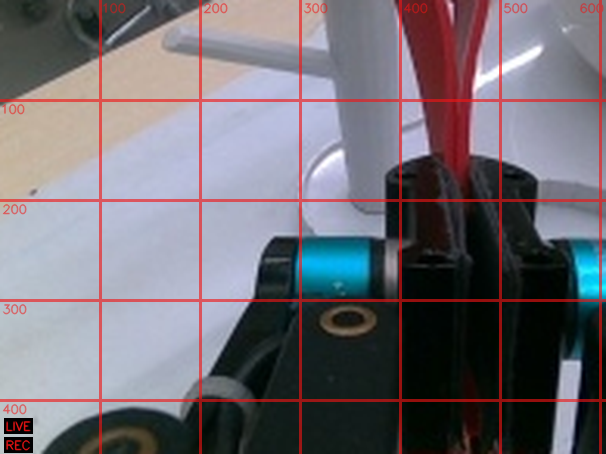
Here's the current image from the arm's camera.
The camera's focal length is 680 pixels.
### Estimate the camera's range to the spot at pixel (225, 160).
28.4 cm

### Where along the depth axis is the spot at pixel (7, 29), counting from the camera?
138.1 cm

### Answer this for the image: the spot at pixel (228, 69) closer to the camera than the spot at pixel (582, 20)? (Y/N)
N

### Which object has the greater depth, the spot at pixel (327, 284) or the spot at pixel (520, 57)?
the spot at pixel (520, 57)

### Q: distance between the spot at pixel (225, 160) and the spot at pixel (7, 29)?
127.7 cm

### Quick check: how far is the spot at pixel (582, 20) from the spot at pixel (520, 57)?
5.2 cm

